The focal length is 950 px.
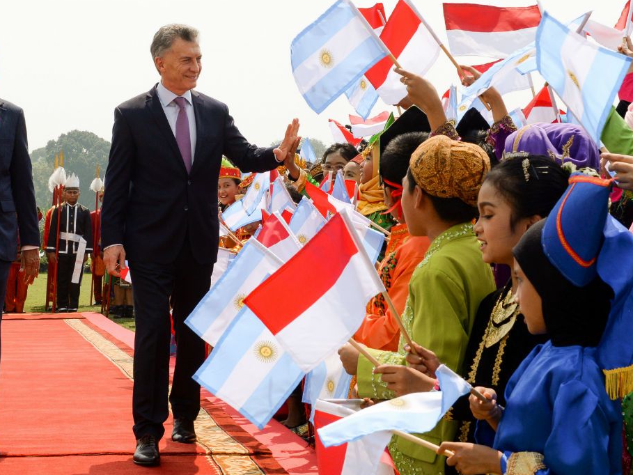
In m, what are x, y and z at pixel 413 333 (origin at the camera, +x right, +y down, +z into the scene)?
(0.27, 0.27, 2.69)

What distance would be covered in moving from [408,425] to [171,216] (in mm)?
2731

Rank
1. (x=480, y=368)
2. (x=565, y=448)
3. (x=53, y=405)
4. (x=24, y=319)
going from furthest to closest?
1. (x=24, y=319)
2. (x=53, y=405)
3. (x=480, y=368)
4. (x=565, y=448)

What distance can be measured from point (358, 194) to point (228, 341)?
1.94 meters

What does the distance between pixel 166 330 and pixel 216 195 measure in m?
0.75

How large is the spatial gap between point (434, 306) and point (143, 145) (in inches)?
91.9

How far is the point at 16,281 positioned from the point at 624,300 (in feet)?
42.8

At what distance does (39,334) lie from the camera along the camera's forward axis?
9872 millimetres

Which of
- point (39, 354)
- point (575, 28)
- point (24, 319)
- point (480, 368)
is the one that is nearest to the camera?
point (480, 368)

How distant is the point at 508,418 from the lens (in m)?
2.22

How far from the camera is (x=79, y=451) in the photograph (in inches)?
174

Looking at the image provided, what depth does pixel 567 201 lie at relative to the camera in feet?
7.08

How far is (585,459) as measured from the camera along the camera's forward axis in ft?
6.66

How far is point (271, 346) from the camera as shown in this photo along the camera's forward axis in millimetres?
3451

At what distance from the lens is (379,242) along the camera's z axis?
393 centimetres

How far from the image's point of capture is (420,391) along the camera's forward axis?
7.83 ft

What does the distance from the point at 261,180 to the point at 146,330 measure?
2856mm

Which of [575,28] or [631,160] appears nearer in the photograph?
[631,160]

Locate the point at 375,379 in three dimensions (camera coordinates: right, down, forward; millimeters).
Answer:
(169, 407, 2716)

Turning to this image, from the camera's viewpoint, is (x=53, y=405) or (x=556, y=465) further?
(x=53, y=405)

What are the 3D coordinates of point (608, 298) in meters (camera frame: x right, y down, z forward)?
(0.65, 0.14, 2.15)

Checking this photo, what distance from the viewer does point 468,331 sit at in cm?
273

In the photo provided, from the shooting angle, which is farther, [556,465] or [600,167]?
[600,167]
